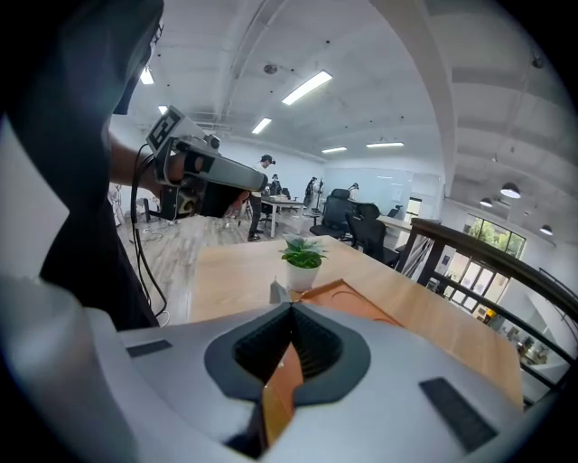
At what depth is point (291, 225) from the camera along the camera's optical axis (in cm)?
395.7

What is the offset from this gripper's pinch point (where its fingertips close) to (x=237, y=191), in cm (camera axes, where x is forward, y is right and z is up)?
(7.4, -6.7, 11.3)

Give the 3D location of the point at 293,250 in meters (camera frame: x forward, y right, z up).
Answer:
(0.387, 0.007, -0.050)

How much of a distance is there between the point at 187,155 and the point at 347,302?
1.299ft

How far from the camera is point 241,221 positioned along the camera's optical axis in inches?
155.19

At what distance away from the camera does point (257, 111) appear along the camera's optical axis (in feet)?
11.824

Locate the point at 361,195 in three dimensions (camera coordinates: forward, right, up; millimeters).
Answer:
(4856, 2760, 1470)

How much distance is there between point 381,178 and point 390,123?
6.297 feet

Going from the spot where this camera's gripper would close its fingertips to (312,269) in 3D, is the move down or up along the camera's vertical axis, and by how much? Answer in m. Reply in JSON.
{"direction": "down", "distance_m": 0.046}

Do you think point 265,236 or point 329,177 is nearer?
point 265,236

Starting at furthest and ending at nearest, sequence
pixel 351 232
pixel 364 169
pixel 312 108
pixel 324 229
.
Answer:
pixel 364 169
pixel 312 108
pixel 324 229
pixel 351 232

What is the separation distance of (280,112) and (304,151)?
196.7cm

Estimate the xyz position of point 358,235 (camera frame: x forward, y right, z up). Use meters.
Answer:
(1.431, 0.752, -0.022)

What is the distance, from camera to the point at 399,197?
12.915 feet

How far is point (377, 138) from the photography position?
12.312ft

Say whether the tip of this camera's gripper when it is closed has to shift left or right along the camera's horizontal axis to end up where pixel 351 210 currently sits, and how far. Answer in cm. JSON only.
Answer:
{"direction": "right", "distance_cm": 62.1}

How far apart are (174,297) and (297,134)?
6.310 metres

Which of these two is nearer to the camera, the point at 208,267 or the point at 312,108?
the point at 208,267

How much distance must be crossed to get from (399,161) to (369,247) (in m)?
4.650

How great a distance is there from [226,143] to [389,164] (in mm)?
6005

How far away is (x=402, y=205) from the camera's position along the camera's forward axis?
3.908m

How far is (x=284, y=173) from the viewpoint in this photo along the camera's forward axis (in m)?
5.341

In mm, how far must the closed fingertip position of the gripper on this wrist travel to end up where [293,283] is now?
306

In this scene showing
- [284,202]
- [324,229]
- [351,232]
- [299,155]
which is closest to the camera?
[351,232]

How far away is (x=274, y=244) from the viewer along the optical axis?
73.0cm

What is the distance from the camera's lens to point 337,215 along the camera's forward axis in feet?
7.856

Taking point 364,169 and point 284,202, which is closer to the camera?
point 284,202
